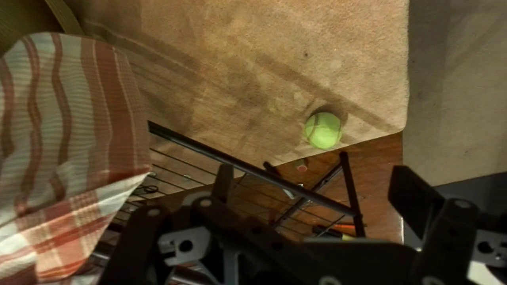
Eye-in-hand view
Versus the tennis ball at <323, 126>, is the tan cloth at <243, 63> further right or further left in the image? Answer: Left.
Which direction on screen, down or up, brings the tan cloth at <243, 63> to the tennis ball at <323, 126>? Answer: Down.
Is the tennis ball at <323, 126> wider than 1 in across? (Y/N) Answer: Y.
